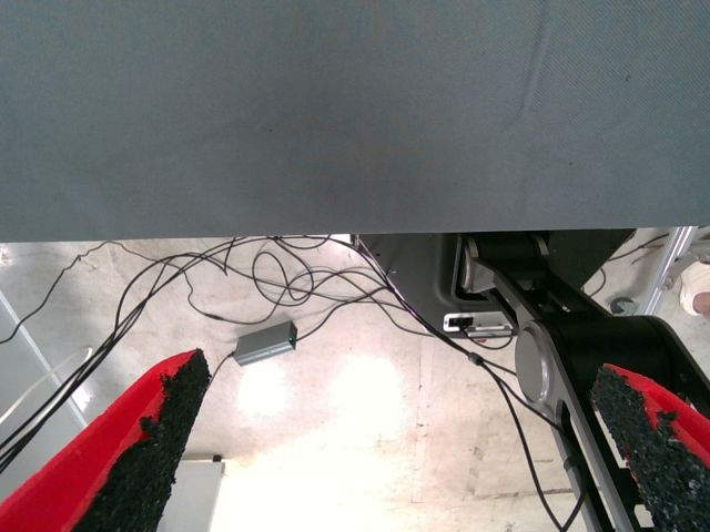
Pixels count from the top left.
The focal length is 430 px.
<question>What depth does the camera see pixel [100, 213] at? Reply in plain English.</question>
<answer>Looks like 236 mm.</answer>
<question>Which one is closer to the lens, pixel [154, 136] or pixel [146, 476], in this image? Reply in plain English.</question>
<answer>I'd say pixel [146, 476].</answer>
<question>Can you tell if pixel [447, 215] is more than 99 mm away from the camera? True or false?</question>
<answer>true</answer>
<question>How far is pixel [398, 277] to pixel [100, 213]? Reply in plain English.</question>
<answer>I get 779 mm.</answer>
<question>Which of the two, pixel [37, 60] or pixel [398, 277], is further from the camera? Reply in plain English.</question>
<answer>pixel [398, 277]</answer>
